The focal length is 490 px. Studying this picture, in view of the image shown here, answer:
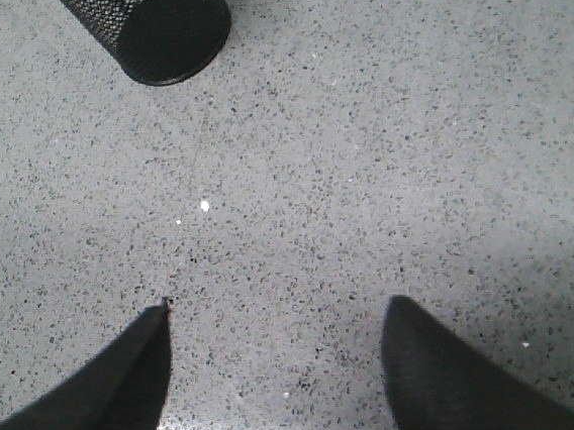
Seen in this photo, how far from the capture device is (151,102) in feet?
1.043

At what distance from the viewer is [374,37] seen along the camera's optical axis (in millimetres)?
291

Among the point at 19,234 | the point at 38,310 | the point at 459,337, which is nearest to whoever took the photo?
the point at 459,337

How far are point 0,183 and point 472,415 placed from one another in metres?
0.335

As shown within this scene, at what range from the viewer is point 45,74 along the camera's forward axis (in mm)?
353

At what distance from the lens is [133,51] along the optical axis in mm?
300

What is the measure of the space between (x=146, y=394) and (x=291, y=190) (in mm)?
178

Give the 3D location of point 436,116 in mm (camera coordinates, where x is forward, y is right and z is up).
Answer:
(263, 79, 52)

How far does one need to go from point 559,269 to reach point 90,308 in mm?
238

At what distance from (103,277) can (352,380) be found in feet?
0.490

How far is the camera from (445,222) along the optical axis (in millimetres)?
243

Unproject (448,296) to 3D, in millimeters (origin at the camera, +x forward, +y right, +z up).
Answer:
(231, 74, -37)

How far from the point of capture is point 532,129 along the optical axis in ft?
0.812

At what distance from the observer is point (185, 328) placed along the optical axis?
0.849 feet

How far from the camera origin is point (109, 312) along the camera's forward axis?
273mm

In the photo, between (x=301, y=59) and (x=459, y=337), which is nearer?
(x=459, y=337)

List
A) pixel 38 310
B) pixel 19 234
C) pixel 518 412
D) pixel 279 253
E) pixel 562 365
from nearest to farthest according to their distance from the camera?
1. pixel 518 412
2. pixel 562 365
3. pixel 279 253
4. pixel 38 310
5. pixel 19 234

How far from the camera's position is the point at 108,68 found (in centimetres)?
33.8

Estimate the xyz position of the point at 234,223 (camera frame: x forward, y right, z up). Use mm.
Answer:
(272, -29, -5)

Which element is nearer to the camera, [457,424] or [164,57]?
[457,424]

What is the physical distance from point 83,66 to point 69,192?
0.321 feet

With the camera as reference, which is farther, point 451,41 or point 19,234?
point 19,234

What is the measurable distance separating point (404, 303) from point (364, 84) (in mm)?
195
